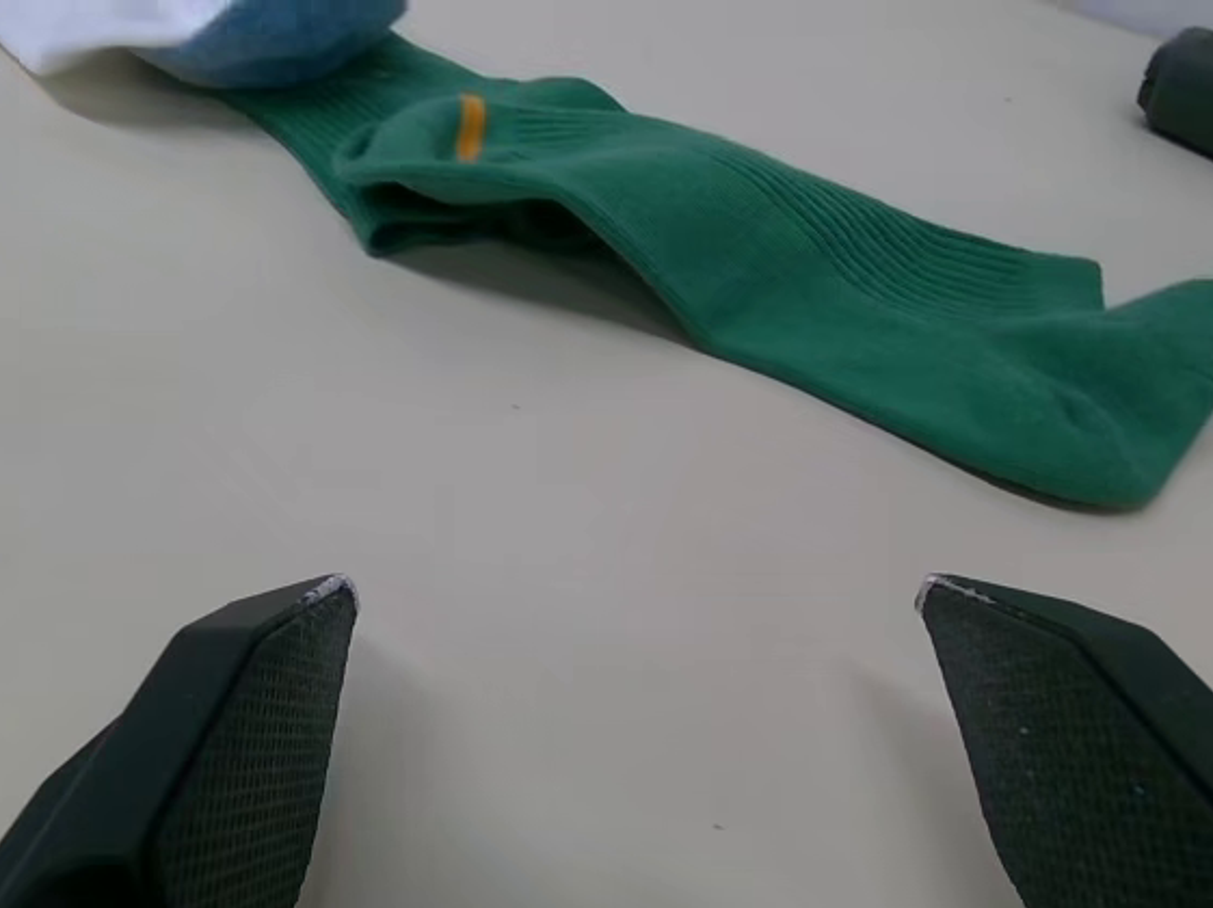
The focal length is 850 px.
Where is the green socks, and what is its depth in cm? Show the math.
Position in the image: (747, 249)
Edge pixels: (241, 111), (1212, 413)
Size in pixels = √((1212 − 241)² + (413 − 111)²) = 1017 px
True size ≈ 24.3 cm
Distance = focal length × true size ÷ size in pixels = 850 × 24.3 ÷ 1017 = 20.3 cm
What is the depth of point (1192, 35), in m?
0.354
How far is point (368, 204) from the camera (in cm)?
18.6
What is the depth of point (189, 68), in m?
0.212
